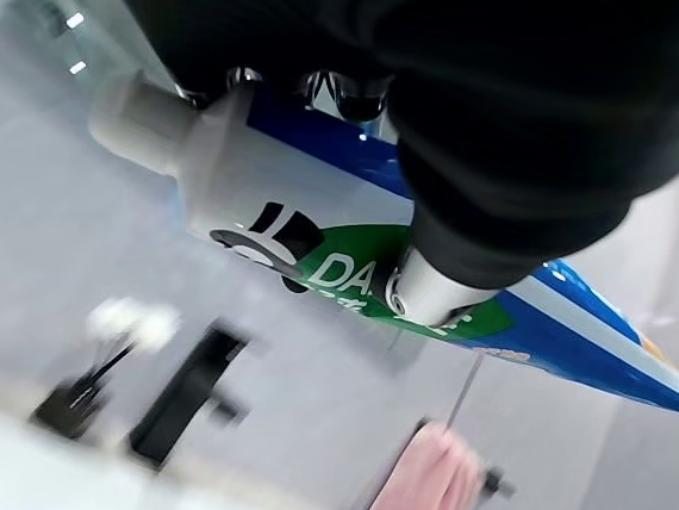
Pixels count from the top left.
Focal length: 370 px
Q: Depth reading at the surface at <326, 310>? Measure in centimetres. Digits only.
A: 63.5
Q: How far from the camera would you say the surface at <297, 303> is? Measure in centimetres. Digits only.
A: 60.3
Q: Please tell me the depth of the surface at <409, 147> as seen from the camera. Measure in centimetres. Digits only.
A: 6.9
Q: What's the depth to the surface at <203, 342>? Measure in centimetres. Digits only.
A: 51.8
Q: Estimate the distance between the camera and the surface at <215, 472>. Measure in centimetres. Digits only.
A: 48.5
